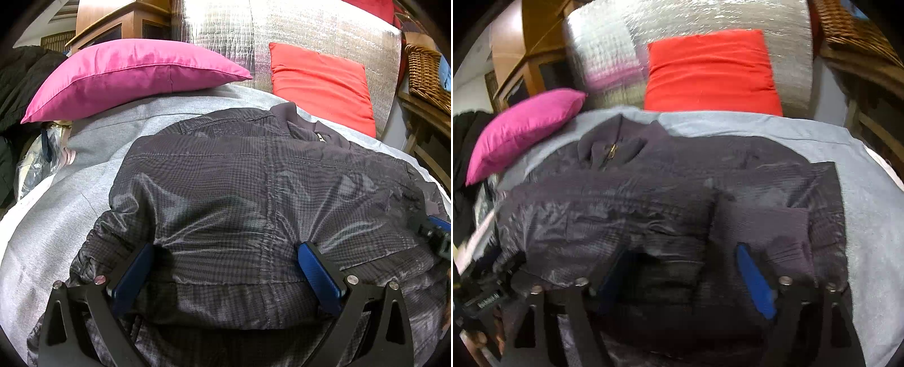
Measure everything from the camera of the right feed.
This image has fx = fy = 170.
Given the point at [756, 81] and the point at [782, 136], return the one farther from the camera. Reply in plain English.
The farther one is the point at [756, 81].
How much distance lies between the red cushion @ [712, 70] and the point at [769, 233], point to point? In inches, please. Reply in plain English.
Around 19.0in.
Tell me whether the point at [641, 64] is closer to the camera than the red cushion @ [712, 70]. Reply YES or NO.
NO
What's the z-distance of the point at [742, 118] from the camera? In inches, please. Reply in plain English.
11.9in or so.
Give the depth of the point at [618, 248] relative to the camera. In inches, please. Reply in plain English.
It's 3.5in away.
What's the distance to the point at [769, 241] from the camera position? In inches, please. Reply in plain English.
That's 4.1in.
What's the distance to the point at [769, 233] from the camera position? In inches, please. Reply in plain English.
The camera is 4.2in from the point at [769, 233].
